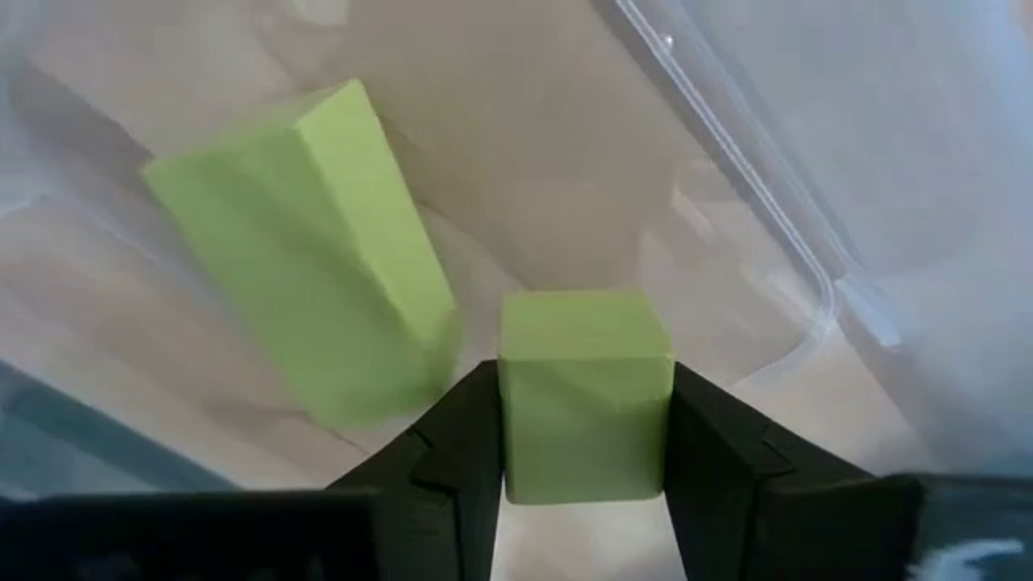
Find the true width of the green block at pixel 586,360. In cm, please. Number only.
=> 2.8
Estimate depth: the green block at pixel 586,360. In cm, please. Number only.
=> 8.0
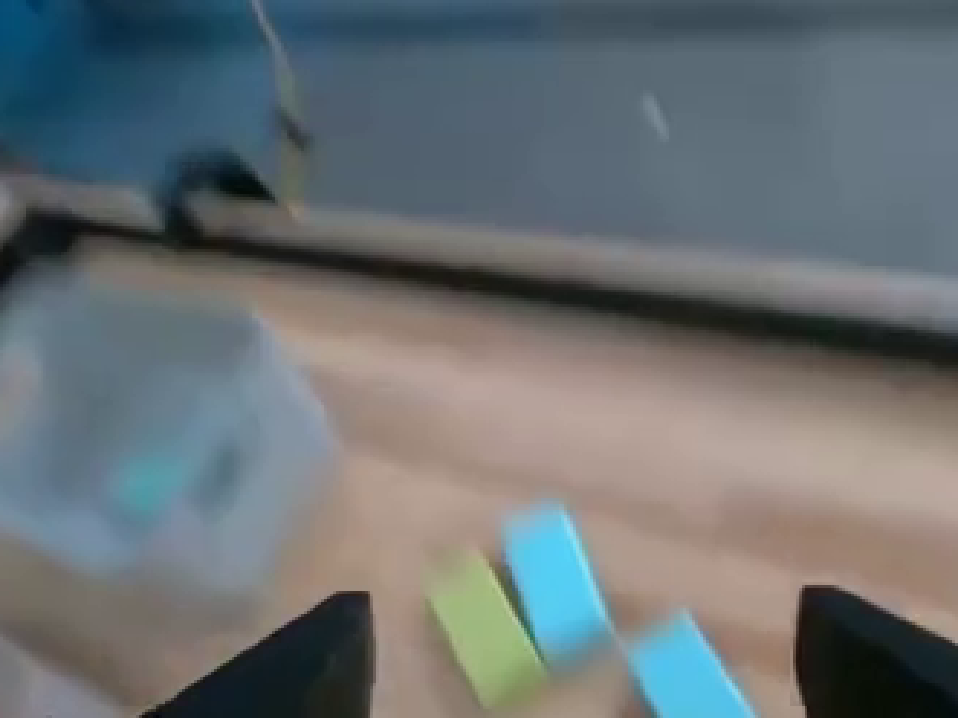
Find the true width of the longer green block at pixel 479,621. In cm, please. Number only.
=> 3.0
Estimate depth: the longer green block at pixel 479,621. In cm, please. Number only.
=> 39.0
